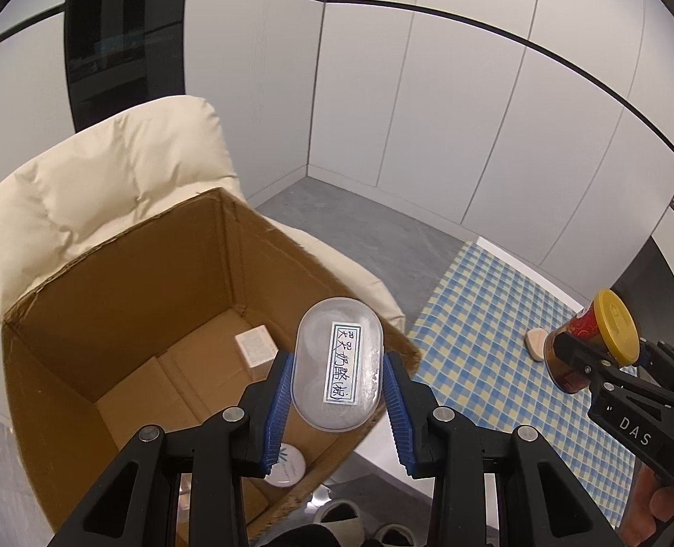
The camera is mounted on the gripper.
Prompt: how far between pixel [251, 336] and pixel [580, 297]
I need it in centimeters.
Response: 160.4 centimeters

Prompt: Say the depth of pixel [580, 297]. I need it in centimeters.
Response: 112.6 centimeters

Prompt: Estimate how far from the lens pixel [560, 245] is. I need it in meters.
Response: 1.066 meters

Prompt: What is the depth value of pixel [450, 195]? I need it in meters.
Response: 1.264 meters

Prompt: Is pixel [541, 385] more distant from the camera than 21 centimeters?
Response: yes

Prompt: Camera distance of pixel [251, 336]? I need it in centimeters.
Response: 35.5 centimeters

